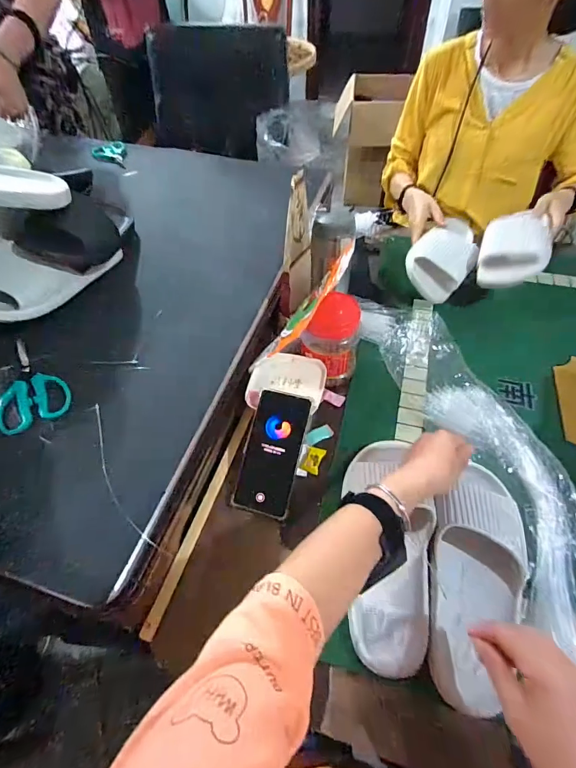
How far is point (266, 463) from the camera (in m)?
0.516
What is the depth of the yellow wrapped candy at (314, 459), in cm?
55.9
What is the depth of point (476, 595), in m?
0.398
